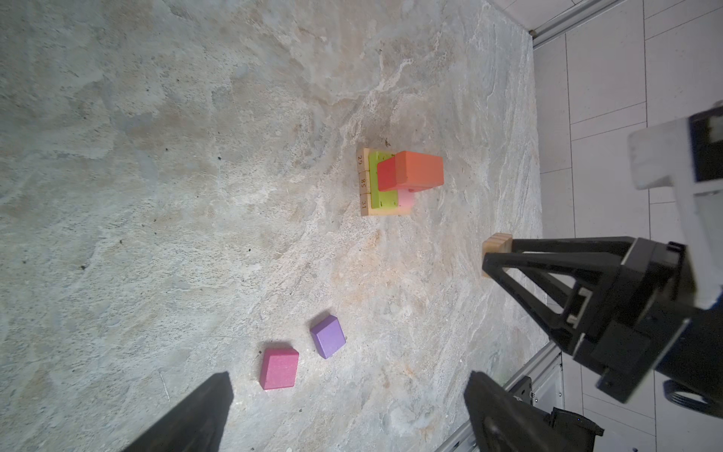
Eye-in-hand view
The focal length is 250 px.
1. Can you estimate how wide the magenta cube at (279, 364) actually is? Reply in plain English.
Somewhere near 32 mm.
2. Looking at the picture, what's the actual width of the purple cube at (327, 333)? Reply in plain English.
My estimate is 31 mm.
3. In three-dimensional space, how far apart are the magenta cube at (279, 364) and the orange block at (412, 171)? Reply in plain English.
About 219 mm, straight-line.
